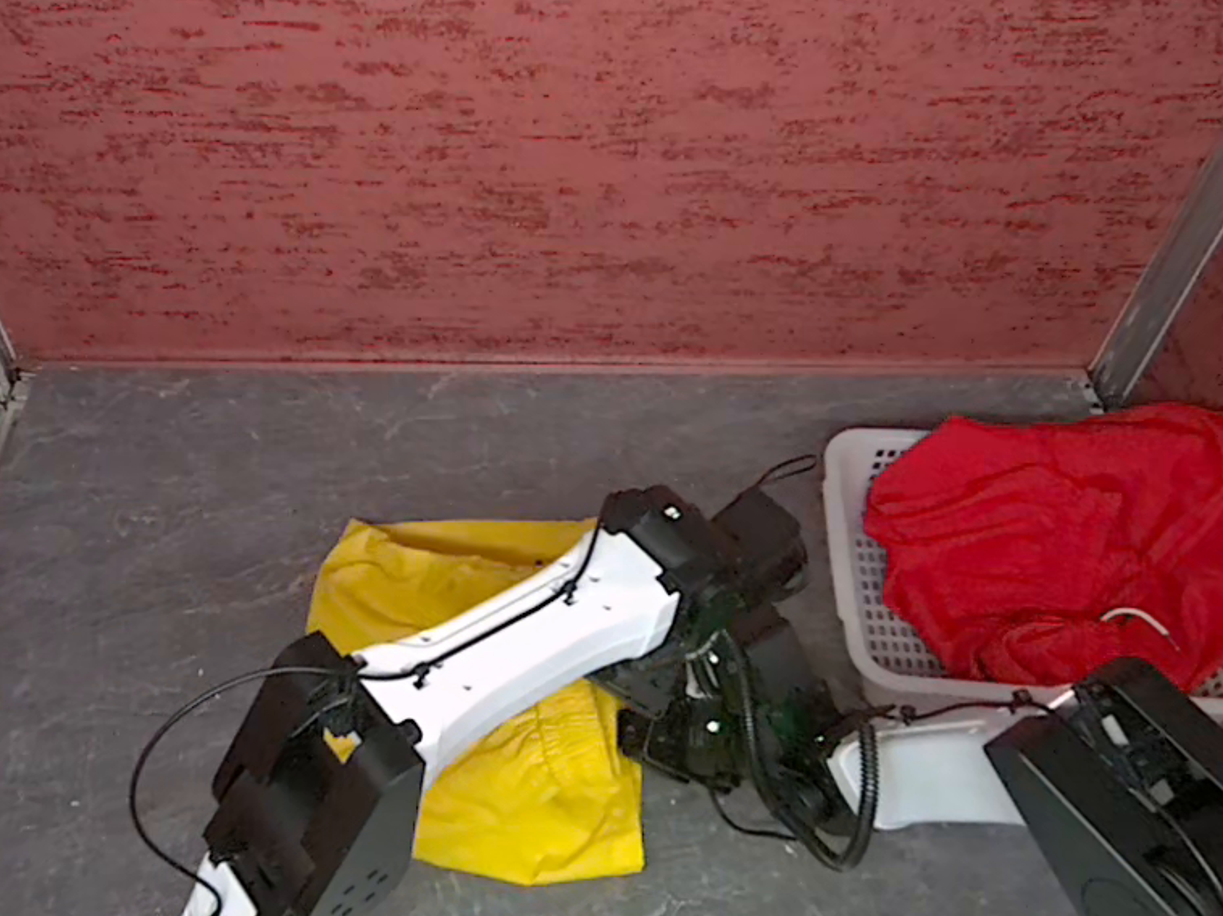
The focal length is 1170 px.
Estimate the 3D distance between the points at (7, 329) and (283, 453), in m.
0.34
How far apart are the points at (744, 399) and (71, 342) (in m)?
0.72
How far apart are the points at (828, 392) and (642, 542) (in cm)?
65.5
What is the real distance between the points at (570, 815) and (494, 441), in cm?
40.7
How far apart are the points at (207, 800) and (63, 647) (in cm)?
20.9
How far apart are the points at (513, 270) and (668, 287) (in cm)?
15.9
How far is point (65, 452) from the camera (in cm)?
117.4
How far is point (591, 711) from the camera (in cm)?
89.5
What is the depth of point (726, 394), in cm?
122.6
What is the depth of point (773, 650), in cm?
77.5
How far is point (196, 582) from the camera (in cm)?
106.7
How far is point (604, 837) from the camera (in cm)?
89.7
